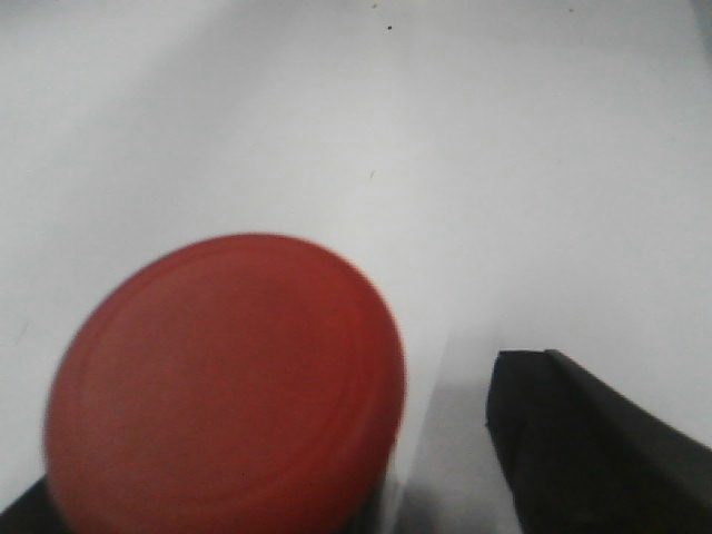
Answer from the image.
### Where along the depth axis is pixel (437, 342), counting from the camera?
144 mm.

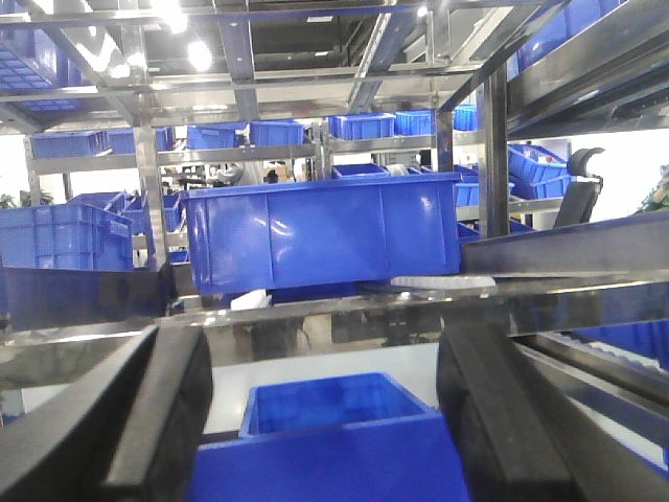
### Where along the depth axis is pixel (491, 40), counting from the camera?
811 mm.

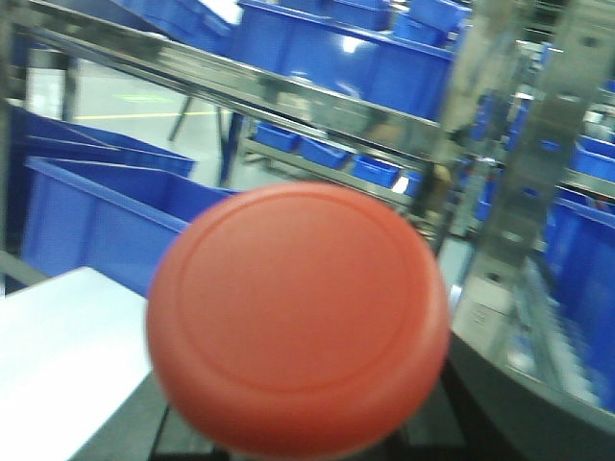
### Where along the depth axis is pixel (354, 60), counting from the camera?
898 mm.

